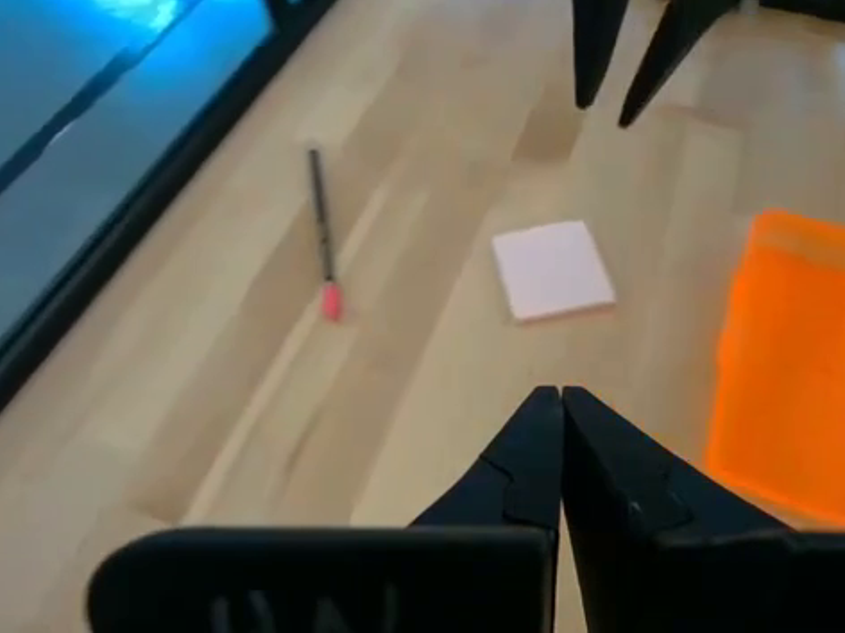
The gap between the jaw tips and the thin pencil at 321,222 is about 39 centimetres.
